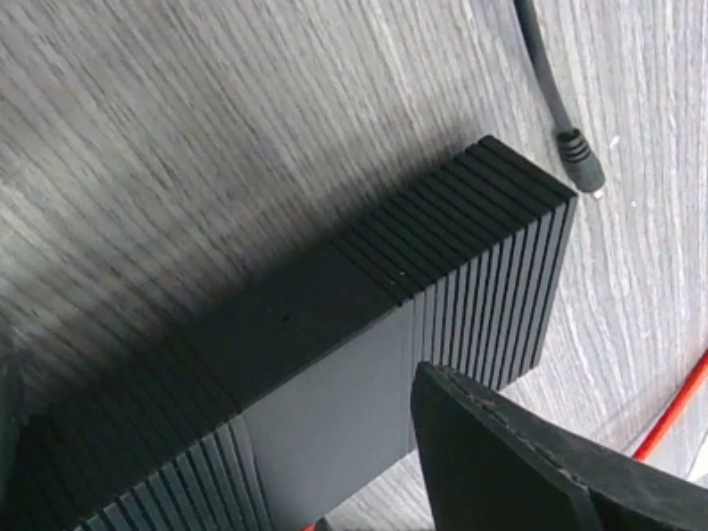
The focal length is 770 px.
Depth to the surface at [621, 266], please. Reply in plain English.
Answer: I'd say 286 millimeters.
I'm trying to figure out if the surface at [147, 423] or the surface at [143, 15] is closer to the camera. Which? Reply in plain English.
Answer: The surface at [143, 15], I think.
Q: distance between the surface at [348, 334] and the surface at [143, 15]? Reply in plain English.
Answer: About 74 millimeters, straight-line.
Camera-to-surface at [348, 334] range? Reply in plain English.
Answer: Approximately 160 millimeters.
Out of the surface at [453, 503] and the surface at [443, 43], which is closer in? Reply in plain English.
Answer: That's the surface at [453, 503].
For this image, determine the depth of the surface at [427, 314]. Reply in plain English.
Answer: Around 171 millimeters.
